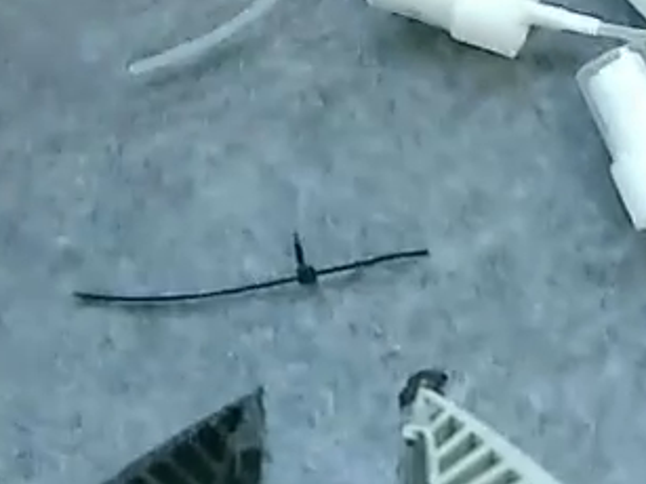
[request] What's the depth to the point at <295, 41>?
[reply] approx. 262 millimeters
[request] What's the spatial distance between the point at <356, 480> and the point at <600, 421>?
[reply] approx. 67 millimeters
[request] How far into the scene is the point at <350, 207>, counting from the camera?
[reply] approx. 259 millimeters
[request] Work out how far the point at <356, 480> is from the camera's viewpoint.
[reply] approx. 262 millimeters
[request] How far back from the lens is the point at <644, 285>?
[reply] approx. 239 millimeters
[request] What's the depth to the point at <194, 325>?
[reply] approx. 274 millimeters
